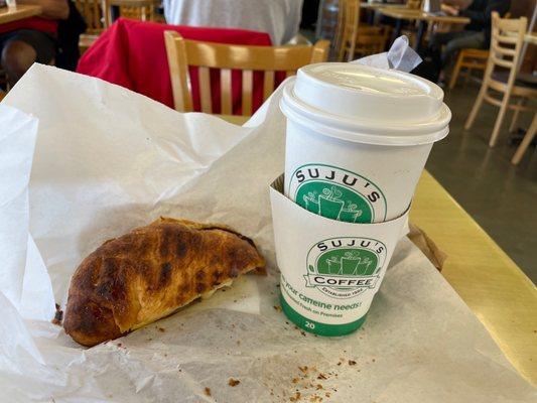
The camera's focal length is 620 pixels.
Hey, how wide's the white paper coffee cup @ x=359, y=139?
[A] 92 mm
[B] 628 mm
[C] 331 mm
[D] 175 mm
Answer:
[A]
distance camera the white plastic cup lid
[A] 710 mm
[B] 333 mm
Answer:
[B]
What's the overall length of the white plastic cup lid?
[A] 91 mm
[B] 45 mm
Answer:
[A]
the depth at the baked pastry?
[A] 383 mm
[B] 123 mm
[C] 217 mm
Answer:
[A]
